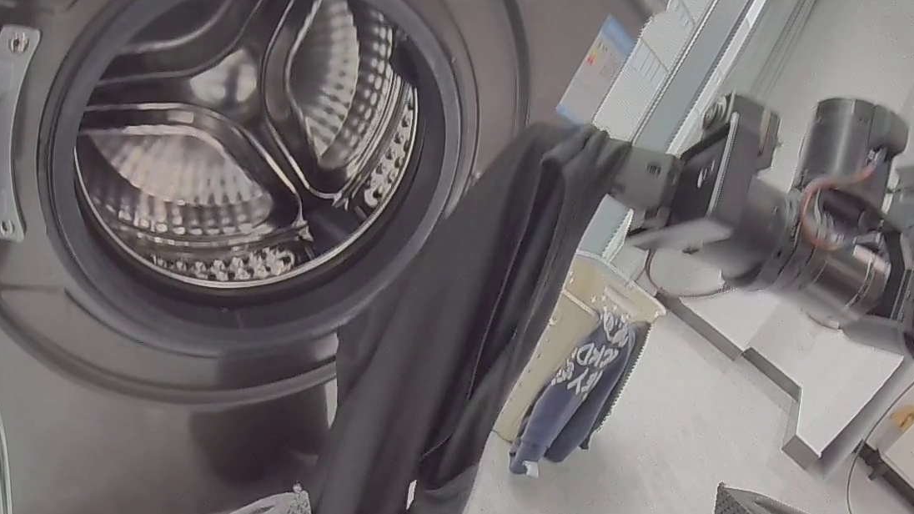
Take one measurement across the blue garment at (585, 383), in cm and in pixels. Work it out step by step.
True span: about 34.0 cm
Edge pixels: (524, 473), (629, 321)
Span in pixels = sqrt((629 - 524)^2 + (473 - 321)^2) = 185 px
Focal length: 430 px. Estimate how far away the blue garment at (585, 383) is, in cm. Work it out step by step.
Distance from the camera = focal length * true span / span in pixels = 430 * 34.0 / 185 = 79.0 cm
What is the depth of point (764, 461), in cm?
138.0
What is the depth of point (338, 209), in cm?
62.9
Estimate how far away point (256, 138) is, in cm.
51.0
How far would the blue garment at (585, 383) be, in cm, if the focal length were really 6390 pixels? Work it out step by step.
Distance from the camera = focal length * true span / span in pixels = 6390 * 34.0 / 185 = 1174.4 cm
